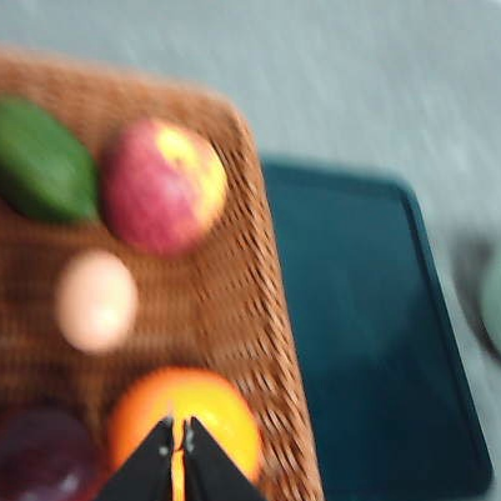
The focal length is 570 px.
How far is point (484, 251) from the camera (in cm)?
51.0
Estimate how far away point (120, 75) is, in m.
0.354
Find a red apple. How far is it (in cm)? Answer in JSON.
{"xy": [163, 184], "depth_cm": 31.3}
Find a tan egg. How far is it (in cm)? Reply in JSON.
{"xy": [96, 287], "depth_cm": 30.7}
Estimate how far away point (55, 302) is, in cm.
31.7
